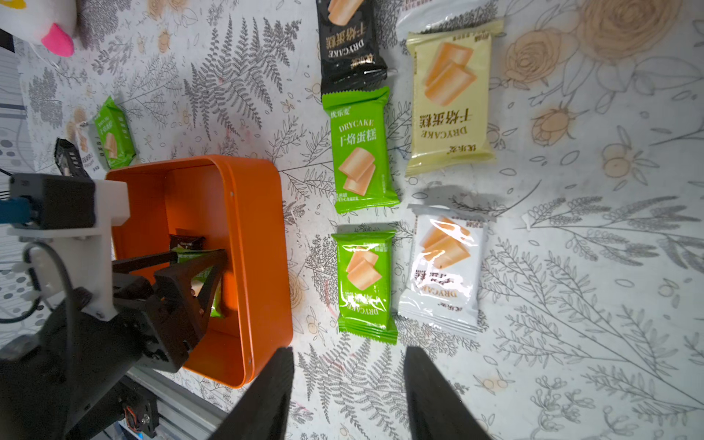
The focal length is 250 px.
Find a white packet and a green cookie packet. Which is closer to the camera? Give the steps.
White packet: at (438, 297), depth ≈ 17.1 cm
Green cookie packet: at (111, 123), depth ≈ 31.5 cm
Depths: 17.1 < 31.5
Answer: white packet
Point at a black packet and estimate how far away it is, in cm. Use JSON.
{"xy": [353, 66], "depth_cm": 17.1}
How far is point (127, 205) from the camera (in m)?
0.191
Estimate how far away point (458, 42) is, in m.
0.143
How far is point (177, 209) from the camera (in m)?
0.297
